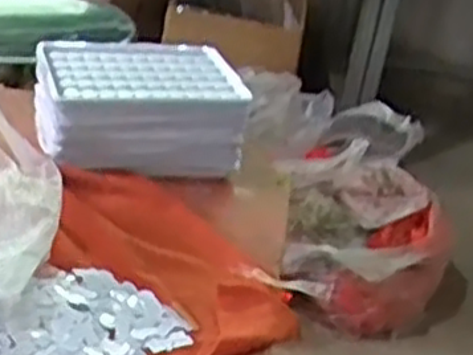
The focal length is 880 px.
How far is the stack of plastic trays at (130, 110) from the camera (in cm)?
61.8
